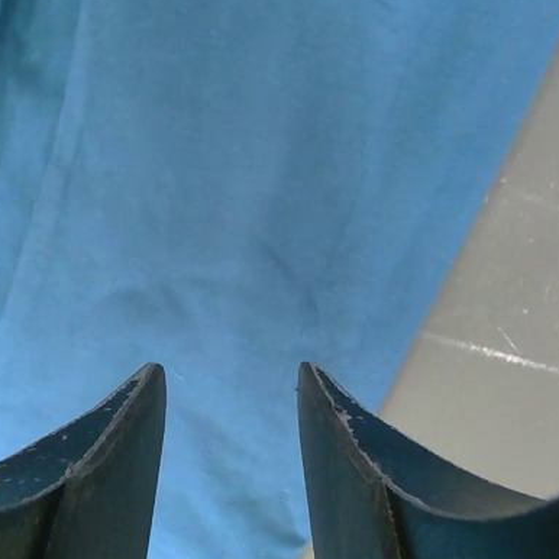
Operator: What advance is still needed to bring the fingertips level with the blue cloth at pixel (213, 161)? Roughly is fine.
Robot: Roughly 0.08 m.
